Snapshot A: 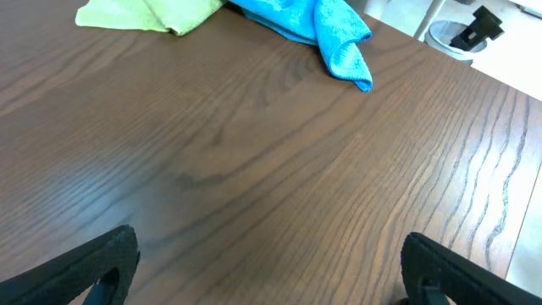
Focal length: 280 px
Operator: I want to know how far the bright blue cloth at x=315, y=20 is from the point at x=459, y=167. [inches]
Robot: 9.8 inches
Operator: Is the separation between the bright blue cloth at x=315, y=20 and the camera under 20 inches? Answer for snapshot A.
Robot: yes
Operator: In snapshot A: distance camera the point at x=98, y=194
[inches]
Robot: 9.3 inches
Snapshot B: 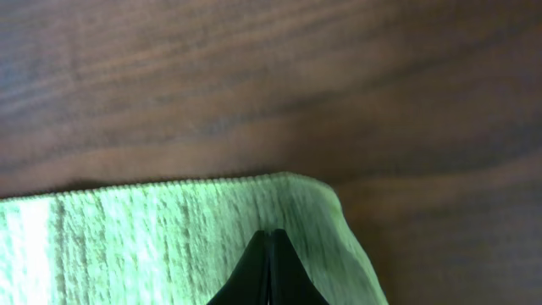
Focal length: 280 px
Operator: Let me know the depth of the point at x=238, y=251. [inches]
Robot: 4.0 inches
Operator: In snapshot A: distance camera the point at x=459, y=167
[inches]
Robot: 11.5 inches
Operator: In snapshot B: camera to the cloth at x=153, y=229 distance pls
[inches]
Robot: 4.3 inches
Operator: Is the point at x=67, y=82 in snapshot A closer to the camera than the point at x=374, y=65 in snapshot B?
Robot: no
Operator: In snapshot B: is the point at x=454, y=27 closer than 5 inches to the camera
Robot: yes
